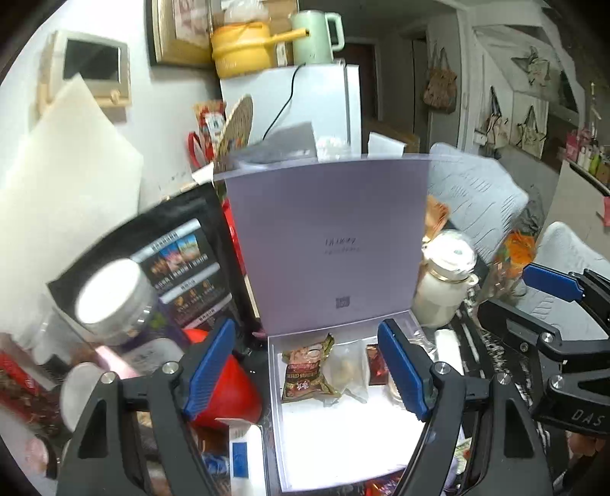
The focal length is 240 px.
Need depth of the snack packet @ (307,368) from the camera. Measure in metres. 0.285 metres
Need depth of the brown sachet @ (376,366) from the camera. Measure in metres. 0.313 metres
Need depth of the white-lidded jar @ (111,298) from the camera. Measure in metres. 0.102 metres
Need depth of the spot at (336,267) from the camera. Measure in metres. 0.272 metres
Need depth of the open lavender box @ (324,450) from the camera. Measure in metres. 0.229 metres
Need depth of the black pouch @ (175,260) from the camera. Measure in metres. 0.222 metres
